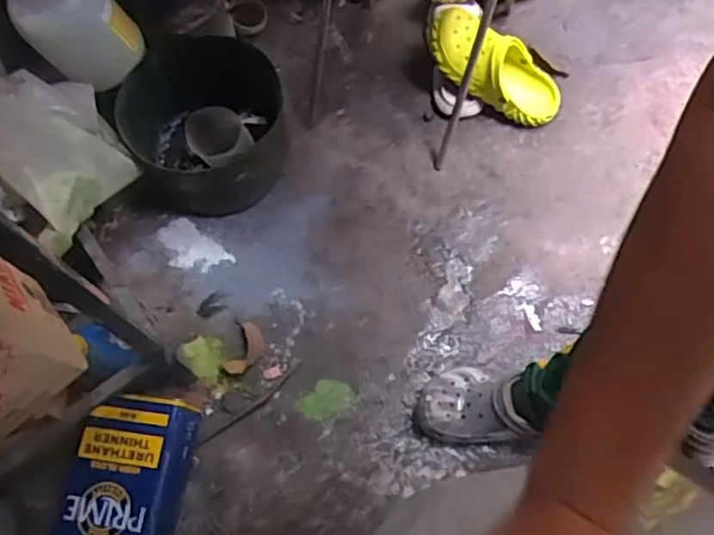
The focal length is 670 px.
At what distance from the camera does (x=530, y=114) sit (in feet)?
4.322

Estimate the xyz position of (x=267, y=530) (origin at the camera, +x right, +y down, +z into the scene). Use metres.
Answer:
(-0.146, 0.431, 1.091)

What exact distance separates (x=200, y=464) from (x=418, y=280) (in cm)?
50.6

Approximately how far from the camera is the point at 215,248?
1275mm

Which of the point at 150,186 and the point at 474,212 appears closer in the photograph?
the point at 150,186

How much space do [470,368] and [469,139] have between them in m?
0.477

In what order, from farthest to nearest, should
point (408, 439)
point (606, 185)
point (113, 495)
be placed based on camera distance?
point (606, 185) > point (408, 439) > point (113, 495)

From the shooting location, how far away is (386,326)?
121.2 cm

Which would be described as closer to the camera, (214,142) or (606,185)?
(214,142)

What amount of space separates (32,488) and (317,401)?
1.609ft

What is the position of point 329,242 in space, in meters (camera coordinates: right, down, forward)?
(-0.054, -0.049, 1.280)

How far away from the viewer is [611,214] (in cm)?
126.9

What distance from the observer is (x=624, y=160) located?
1290 mm

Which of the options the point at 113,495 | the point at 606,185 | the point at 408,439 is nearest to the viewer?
the point at 113,495

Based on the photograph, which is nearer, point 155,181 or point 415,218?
point 155,181

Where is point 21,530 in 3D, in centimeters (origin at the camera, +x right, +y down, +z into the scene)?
(-54.4, 42.6, 107.8)

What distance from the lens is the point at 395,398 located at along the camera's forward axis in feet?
3.835

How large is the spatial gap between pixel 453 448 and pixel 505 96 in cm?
67.8

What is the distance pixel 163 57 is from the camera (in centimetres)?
122.7

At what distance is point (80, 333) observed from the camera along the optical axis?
967 millimetres

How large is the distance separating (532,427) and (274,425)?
1.419ft

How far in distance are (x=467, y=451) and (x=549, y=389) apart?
0.657ft

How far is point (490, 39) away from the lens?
4.060ft
